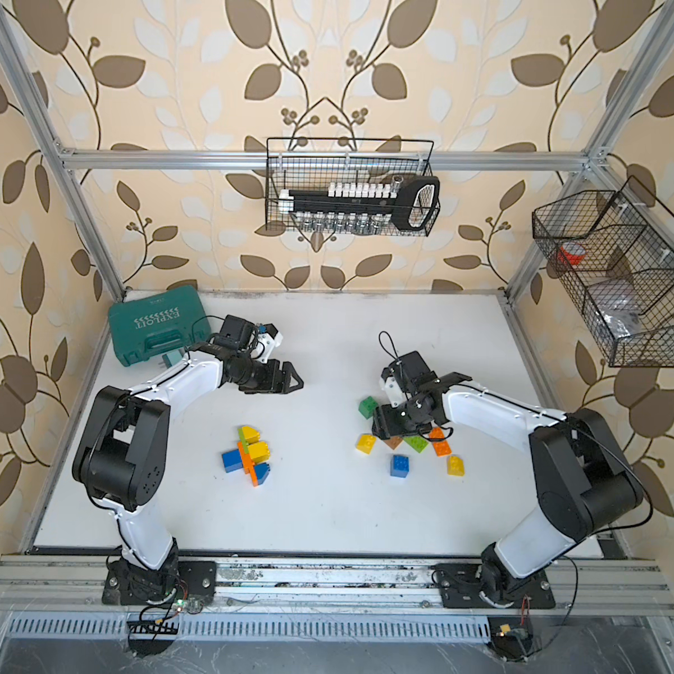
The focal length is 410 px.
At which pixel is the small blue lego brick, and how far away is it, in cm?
(232, 460), 88.4 cm
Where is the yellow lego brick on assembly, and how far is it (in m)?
(259, 451), 0.896 m
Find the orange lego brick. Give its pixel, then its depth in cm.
(249, 465), 87.2 cm
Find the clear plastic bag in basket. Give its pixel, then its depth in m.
(621, 307), 0.753 m
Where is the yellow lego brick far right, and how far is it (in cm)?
(455, 465), 87.8 cm
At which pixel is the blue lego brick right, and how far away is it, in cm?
(399, 464), 86.4 cm
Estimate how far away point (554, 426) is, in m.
0.502
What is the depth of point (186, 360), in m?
0.650
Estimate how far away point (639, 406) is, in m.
0.832
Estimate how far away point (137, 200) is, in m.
1.033
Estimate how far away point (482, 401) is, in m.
0.600
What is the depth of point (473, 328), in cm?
116.2
